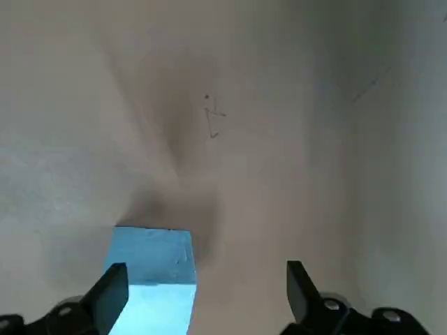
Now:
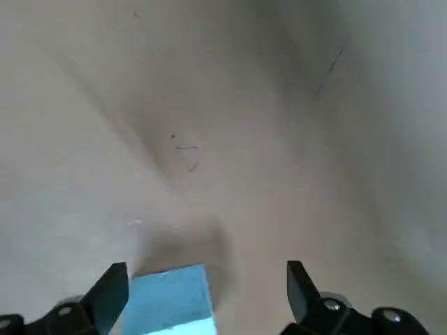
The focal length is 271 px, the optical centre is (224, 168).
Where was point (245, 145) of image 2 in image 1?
[270, 129]
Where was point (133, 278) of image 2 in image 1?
[116, 227]
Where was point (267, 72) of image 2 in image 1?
[317, 64]
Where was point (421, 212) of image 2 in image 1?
[392, 239]
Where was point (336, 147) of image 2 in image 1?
[348, 159]
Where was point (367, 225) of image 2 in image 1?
[345, 237]
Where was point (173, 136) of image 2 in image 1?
[206, 96]
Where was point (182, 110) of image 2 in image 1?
[224, 73]
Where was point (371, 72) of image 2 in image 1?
[404, 100]
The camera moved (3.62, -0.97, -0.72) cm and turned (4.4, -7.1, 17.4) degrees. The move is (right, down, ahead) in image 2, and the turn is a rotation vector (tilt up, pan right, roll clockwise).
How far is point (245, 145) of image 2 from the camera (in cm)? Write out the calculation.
In image 1: (270, 129)
Lens distortion: small
Without the rotation = (270, 129) rotated by (-4.4, 7.1, -17.4) degrees = (293, 132)
Shift in x = 293 − 245 = 48 px
Pixels from centre = 293 − 224 = 69 px
Depth = (focal length × move right − pixels from centre × move ahead) / shift = (271 × 3.62 − 69 × (-0.72)) / 48 = (981.02 − (-49.68)) / 48 = 1030.7 / 48 = 21.5 cm
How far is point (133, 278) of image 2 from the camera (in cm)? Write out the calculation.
In image 1: (116, 227)
Lens distortion: small
Without the rotation = (116, 227) rotated by (-4.4, 7.1, -17.4) degrees = (176, 271)
Shift in x = 176 − 133 = 43 px
Pixels from centre = 176 − 224 = -48 px
Depth = (focal length × move right − pixels from centre × move ahead) / shift = (271 × 3.62 − (-48) × (-0.72)) / 43 = (981.02 − 34.56) / 43 = 946.46 / 43 = 22.0 cm
